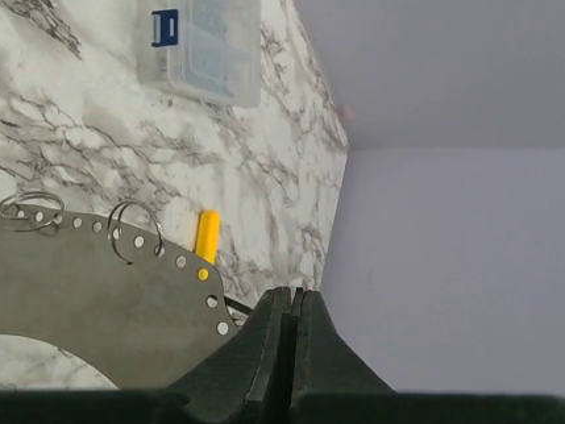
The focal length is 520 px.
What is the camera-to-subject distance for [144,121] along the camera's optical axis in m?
0.44

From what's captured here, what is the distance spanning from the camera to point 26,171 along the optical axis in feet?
1.11

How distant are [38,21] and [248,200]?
0.31 metres

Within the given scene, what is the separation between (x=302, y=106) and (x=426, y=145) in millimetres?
293

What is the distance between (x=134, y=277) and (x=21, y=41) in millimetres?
226

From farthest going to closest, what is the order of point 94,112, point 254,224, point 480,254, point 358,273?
point 358,273 > point 480,254 > point 254,224 > point 94,112

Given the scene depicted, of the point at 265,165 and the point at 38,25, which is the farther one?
the point at 265,165

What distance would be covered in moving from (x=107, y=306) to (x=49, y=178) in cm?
20.1

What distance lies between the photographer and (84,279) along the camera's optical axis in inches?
7.38

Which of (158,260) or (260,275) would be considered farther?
(260,275)

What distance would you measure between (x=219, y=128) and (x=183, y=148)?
0.07 meters

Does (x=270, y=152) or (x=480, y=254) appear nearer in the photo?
(x=270, y=152)

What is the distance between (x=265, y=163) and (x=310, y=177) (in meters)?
0.16

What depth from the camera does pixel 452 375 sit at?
0.73 metres

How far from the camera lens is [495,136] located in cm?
85.2

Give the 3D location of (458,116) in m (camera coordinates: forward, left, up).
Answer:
(0.832, -0.289, 0.156)

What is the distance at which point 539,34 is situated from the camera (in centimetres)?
65.7

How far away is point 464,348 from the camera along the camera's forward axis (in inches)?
29.14

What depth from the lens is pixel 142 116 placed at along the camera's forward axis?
0.43 meters

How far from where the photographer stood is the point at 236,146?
22.77 inches

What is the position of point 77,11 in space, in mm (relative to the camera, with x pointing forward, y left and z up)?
(370, 141, 138)

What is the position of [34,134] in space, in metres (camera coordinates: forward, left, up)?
(0.342, 0.158, 0.049)

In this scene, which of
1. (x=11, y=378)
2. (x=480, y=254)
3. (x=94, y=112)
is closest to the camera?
(x=11, y=378)
